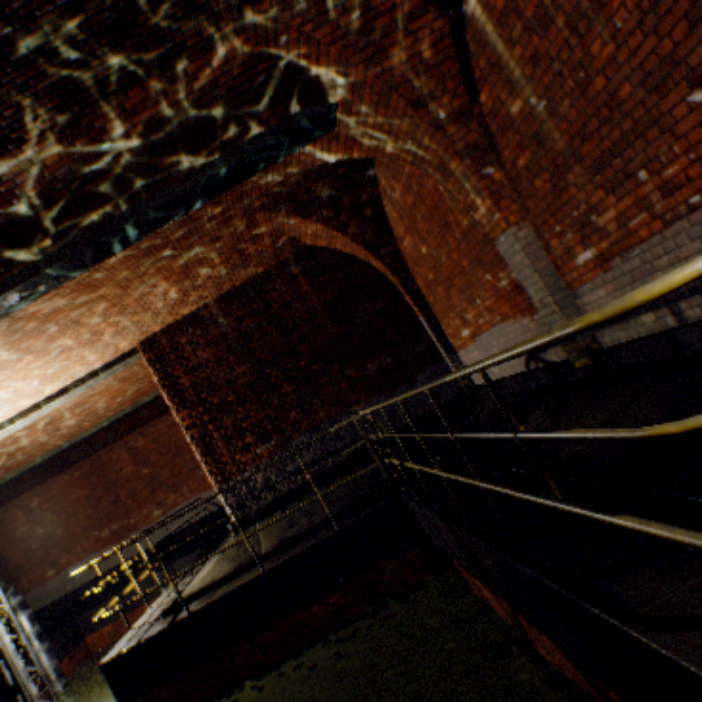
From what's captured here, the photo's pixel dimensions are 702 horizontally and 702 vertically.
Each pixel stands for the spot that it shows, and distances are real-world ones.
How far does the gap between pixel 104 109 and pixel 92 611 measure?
16.8m

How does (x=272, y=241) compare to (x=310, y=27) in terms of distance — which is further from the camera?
(x=272, y=241)

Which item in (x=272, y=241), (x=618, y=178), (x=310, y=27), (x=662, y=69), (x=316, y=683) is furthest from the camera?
(x=272, y=241)

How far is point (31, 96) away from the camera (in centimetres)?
469

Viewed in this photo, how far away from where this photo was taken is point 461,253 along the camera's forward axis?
346 inches

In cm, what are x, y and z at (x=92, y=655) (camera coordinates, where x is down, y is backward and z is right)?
(930, -1710, -792)

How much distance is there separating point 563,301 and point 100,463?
58.8 ft

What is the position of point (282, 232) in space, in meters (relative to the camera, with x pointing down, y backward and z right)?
(-2.00, -10.69, -1.26)

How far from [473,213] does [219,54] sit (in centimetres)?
322

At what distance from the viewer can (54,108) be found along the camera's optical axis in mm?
4923

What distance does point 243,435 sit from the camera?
10977mm

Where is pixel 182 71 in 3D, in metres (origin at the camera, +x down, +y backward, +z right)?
(-2.41, -5.42, -1.51)

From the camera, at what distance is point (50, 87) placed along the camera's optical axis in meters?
4.72

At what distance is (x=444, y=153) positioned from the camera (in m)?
6.84

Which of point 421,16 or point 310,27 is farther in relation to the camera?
point 421,16

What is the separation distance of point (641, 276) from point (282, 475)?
23.4 feet

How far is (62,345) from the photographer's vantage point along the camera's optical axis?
9726 millimetres

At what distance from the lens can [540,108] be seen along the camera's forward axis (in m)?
5.65

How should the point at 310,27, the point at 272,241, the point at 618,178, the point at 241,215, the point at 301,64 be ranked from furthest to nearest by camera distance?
the point at 272,241
the point at 241,215
the point at 301,64
the point at 310,27
the point at 618,178

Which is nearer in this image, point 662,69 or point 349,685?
point 662,69

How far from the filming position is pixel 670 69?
4.29 m

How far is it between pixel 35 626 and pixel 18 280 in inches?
485

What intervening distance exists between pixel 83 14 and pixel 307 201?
5744mm
